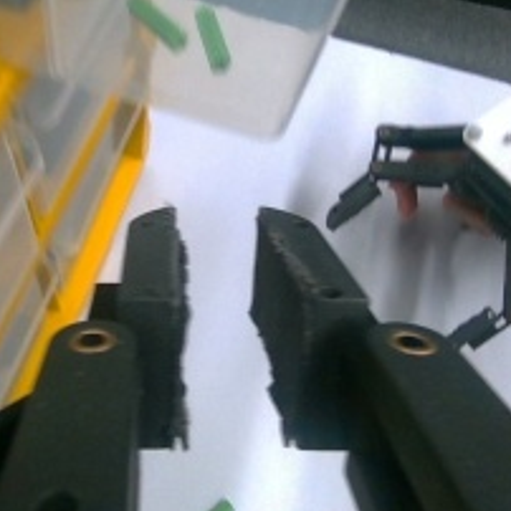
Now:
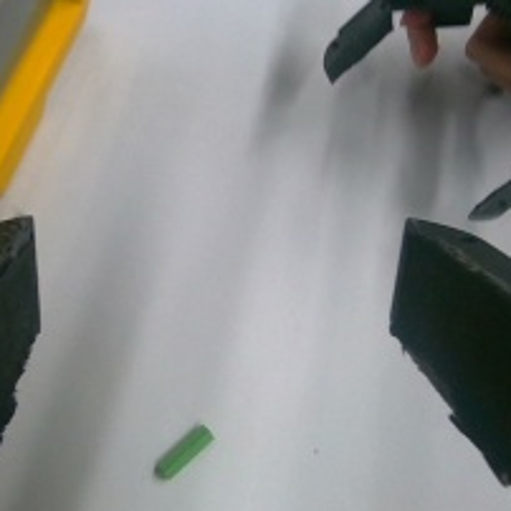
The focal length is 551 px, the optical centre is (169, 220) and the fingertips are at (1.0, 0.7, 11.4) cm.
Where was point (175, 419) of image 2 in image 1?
[206, 492]
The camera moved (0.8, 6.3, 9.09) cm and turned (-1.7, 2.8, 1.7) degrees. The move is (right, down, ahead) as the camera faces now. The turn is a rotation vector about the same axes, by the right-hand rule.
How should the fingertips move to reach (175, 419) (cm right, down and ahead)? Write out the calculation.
Same point in image 1: (206, 492)
Lens distortion: small
Corrected for the turn = (206, 492) rotated by (1.7, -2.8, -1.7) degrees = (186, 471)
Shift in y = 471 - 419 = 52 px
Pixels from centre = 471 - 220 = 251 px
Depth = (focal length * move down - pixels from centre * move ahead) / shift = (551 * 6.3 - 251 * 9.09) / 52 = (3471.3 - 2281.59) / 52 = 1189.71 / 52 = 22.9 cm
Right of the camera = (x - centre x) * depth / focal length = (175 - 169) * 22.9 / 551 = 0.2 cm
Down from the camera = (y - centre y) * depth / focal length = (419 - 220) * 22.9 / 551 = 8.3 cm
Offset = (right, down, depth) - fingertips = (0.2, 8.3, 22.9) - (1.0, 0.7, 11.4) = (-0.8, 7.6, 11.5) cm
If I closed now, would that point be between the fingertips? no
